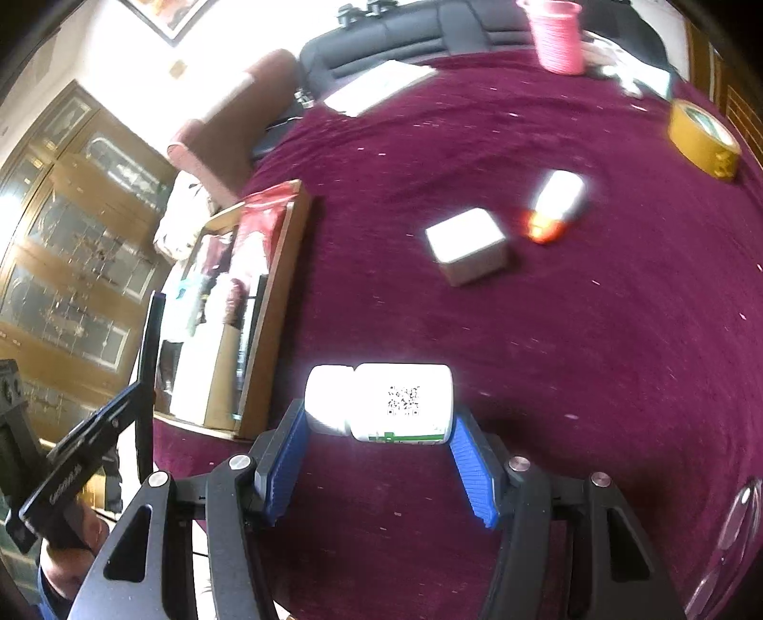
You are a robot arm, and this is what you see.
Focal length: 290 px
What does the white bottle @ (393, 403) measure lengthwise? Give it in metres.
Around 0.060 metres
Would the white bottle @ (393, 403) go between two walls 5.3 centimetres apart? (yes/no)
Yes
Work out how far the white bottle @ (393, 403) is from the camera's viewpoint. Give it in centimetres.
Around 11.0 centimetres
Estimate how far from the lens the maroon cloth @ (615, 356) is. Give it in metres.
Around 0.149 metres
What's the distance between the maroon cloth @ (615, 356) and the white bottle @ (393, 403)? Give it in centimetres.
Around 16.0 centimetres
